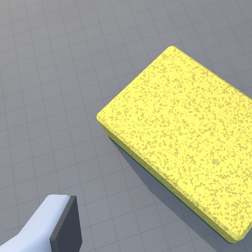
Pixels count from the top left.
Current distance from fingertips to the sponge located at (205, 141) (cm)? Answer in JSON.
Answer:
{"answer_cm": 7.4}
